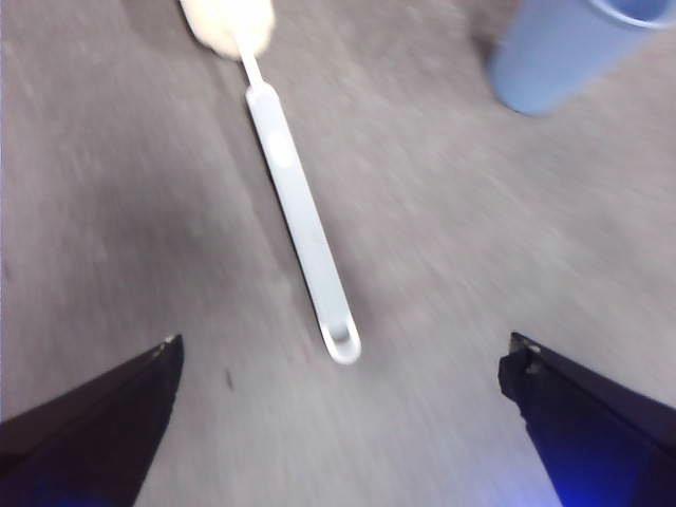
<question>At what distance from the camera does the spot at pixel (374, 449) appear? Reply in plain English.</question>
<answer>Relative to the camera, the spot at pixel (374, 449) sits at a depth of 25.8 centimeters.</answer>
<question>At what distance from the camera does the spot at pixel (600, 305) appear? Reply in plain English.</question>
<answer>Relative to the camera, the spot at pixel (600, 305) sits at a depth of 32.5 centimeters.</answer>
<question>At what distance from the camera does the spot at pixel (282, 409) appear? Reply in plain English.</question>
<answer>Relative to the camera, the spot at pixel (282, 409) sits at a depth of 9.0 centimeters.</answer>
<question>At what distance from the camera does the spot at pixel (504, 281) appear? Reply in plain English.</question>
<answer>Relative to the camera, the spot at pixel (504, 281) sits at a depth of 31.4 centimeters.</answer>
